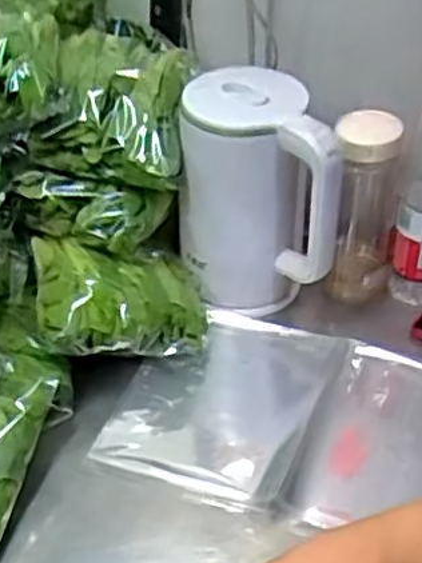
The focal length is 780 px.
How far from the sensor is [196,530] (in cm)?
68.4

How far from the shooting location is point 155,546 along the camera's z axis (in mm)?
675

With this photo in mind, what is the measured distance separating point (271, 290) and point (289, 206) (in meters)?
0.105

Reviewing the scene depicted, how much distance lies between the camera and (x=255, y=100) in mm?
802

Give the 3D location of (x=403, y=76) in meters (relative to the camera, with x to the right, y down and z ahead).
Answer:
(0.269, -0.280, 1.149)

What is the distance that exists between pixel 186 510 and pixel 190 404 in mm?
165

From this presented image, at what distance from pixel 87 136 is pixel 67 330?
189 mm

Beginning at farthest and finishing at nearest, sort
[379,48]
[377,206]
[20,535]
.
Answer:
[379,48], [377,206], [20,535]

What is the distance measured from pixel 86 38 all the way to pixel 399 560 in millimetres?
633

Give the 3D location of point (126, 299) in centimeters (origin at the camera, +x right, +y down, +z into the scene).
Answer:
(-8.6, 2.0, 79.7)

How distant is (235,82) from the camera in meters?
0.821

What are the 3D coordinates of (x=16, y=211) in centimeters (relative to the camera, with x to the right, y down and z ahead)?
(-20.2, -7.0, 83.0)

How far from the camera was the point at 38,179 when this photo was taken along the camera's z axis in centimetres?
82.3

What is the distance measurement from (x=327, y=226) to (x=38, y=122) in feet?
0.988

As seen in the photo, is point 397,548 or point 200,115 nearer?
point 397,548

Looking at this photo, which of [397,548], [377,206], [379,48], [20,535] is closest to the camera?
[397,548]

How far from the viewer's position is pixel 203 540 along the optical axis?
676 mm

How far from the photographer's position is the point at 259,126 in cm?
77.7

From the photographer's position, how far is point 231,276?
2.910 ft

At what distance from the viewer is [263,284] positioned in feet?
2.919

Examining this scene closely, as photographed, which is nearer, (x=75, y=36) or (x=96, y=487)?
(x=96, y=487)

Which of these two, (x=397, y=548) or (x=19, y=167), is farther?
(x=19, y=167)

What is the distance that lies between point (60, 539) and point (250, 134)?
1.379ft
